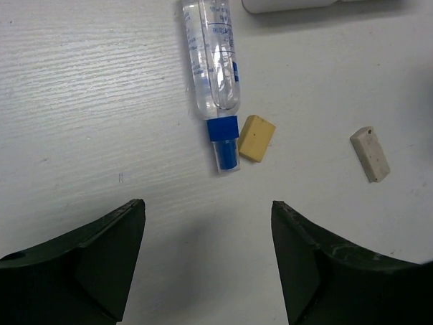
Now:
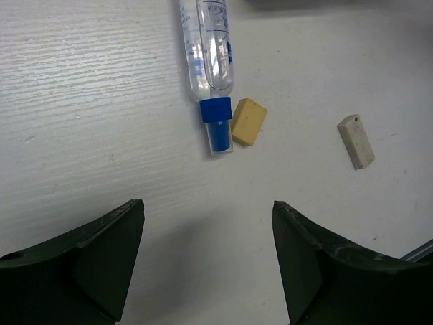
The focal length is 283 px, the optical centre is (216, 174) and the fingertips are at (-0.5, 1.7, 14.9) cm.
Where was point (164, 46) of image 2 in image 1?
[171, 66]
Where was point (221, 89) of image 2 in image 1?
[227, 108]
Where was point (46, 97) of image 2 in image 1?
[58, 120]
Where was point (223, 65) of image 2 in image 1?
[229, 85]
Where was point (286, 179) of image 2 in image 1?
[296, 193]
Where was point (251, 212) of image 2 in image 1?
[260, 226]
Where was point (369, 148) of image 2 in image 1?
[384, 161]
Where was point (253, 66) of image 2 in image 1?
[261, 82]
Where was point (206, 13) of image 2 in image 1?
[212, 35]
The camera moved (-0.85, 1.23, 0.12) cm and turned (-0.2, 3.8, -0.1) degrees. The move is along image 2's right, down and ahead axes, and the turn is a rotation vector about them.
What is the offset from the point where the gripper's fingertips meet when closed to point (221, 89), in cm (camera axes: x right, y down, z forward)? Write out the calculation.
Same point in image 1: (227, 108)
Lens distortion: small
Without the rotation = (227, 108) rotated by (0.2, -3.8, 0.1) degrees = (208, 107)
Shift in y = 107 − 89 = 18 px
Pixels from centre = 107 − 174 = -67 px
Depth = (focal length × move down − pixels from centre × move ahead) ÷ shift = (283 × 1.23 − (-67) × 0.12) ÷ 18 = (348.09 − (-8.04)) ÷ 18 = 356.13 ÷ 18 = 19.8 cm
Right of the camera = (x − centre x) × depth ÷ focal length = (221 − 216) × 19.8 ÷ 283 = 0.3 cm
Down from the camera = (y − centre y) × depth ÷ focal length = (89 − 174) × 19.8 ÷ 283 = -5.9 cm
From the fingertips = (right, down, depth) − fingertips = (0.3, -5.9, 19.8) − (-0.5, 1.7, 14.9) = (0.8, -7.6, 4.9) cm
Between the fingers? no
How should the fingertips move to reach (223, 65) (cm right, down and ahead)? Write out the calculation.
Same point in image 1: (229, 85)
Lens distortion: small
Without the rotation = (229, 85) rotated by (0.2, -3.8, 0.1) degrees = (210, 84)
Shift in y = 84 − 65 = 19 px
Pixels from centre = 84 − 174 = -90 px
Depth = (focal length × move down − pixels from centre × move ahead) ÷ shift = (283 × 1.23 − (-90) × 0.12) ÷ 19 = (348.09 − (-10.8)) ÷ 19 = 358.89 ÷ 19 = 18.9 cm
Right of the camera = (x − centre x) × depth ÷ focal length = (223 − 216) × 18.9 ÷ 283 = 0.5 cm
Down from the camera = (y − centre y) × depth ÷ focal length = (65 − 174) × 18.9 ÷ 283 = -7.3 cm
From the fingertips = (right, down, depth) − fingertips = (0.5, -7.3, 18.9) − (-0.5, 1.7, 14.9) = (1.0, -9.0, 4.0) cm
Between the fingers? no
